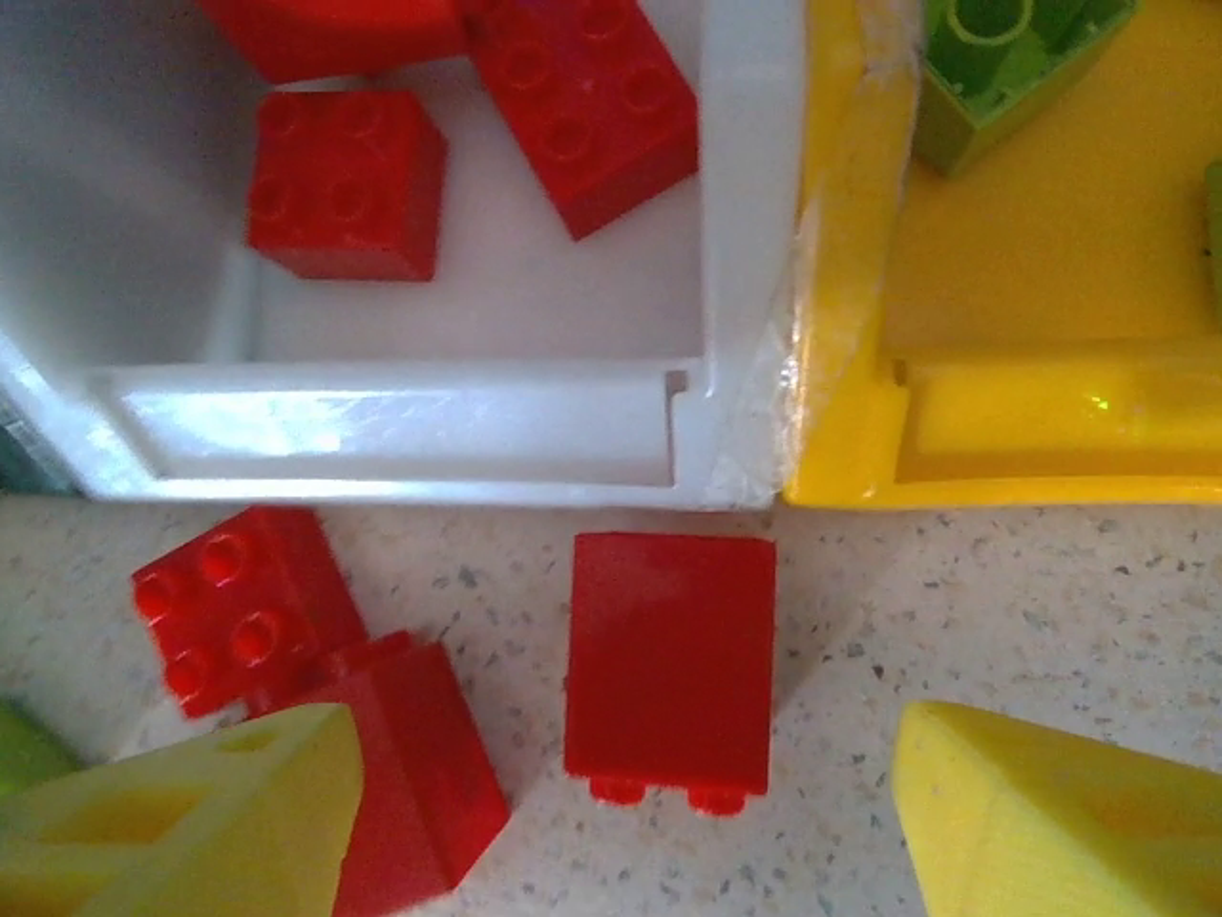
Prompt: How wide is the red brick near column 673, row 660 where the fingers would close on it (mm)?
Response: approx. 31 millimetres

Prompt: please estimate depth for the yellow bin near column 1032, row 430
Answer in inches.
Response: approx. 4.0 inches

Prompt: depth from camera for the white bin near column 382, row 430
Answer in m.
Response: approx. 0.117 metres

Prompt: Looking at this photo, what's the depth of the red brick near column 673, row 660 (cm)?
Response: approx. 11.5 centimetres

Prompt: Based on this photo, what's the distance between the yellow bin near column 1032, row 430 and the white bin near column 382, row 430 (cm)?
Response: approx. 9.4 centimetres

